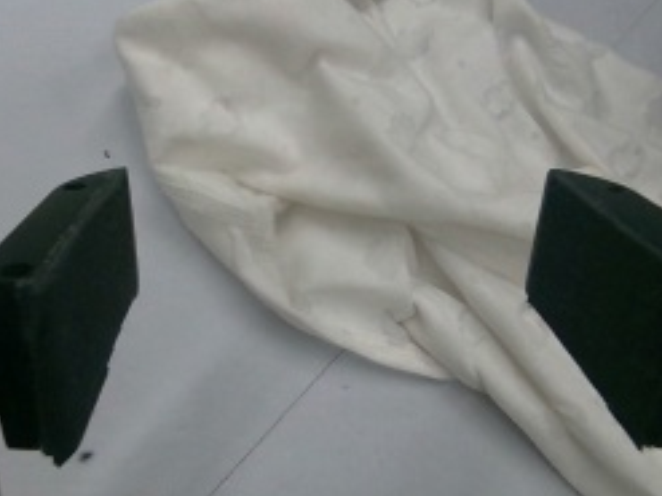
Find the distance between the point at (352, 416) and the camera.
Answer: about 17.7 centimeters
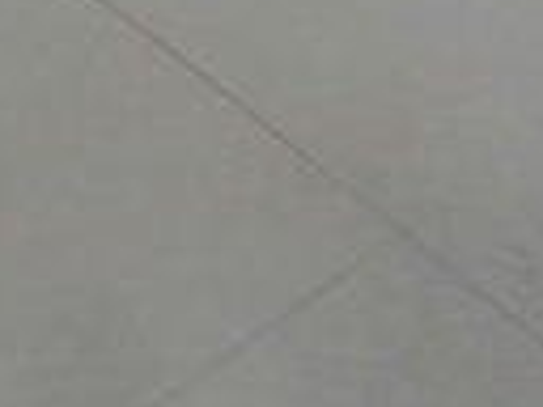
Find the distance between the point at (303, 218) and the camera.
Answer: about 19.5 centimeters
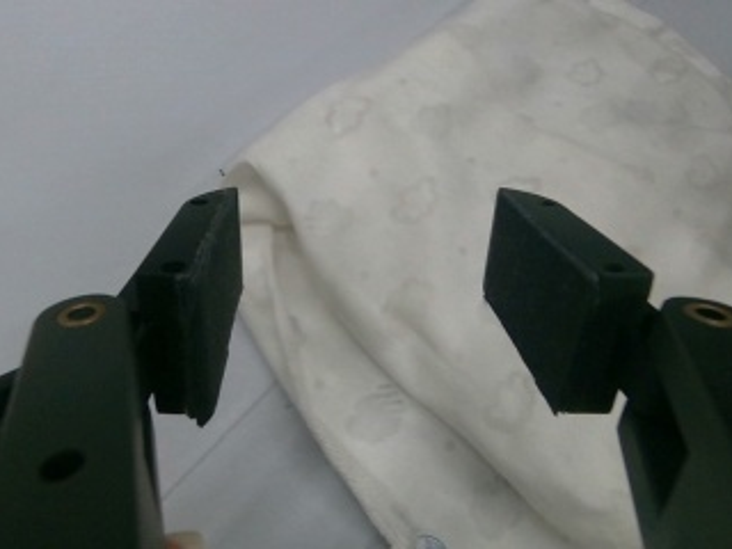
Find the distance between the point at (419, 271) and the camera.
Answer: about 17.4 centimeters
